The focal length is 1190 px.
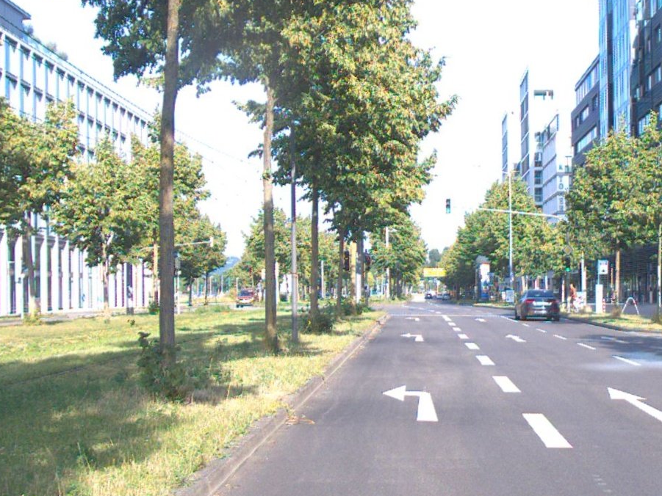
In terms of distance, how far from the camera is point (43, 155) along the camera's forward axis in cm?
4347

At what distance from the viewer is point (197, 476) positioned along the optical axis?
8702 millimetres

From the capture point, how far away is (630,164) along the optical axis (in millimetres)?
43785

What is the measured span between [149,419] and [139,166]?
51.6 metres

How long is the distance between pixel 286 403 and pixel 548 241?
60.1 meters

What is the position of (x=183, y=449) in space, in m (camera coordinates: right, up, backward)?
(-1.21, -1.59, -9.92)

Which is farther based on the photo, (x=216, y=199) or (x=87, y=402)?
(x=216, y=199)

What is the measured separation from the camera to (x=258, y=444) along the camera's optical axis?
36.3ft

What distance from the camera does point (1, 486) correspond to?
322 inches

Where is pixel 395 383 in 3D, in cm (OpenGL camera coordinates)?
(103, -206, -1888)

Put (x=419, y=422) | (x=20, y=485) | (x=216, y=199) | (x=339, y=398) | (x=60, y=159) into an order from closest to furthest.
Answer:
1. (x=20, y=485)
2. (x=419, y=422)
3. (x=339, y=398)
4. (x=60, y=159)
5. (x=216, y=199)

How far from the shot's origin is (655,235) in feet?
144

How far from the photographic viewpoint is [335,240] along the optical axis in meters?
45.3

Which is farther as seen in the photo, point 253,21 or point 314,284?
point 314,284

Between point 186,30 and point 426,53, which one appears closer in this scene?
point 186,30

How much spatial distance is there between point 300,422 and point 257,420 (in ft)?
3.88

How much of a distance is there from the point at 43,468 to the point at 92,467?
1.32 ft

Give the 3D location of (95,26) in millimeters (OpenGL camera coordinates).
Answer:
(-2922, 2627, -15240)

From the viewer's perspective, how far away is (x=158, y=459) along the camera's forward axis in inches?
364

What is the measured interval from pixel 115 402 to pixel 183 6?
4.55 meters

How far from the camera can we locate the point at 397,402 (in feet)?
51.9

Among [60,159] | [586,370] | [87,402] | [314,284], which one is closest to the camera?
[87,402]

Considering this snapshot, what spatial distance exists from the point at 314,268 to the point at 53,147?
14.2 metres
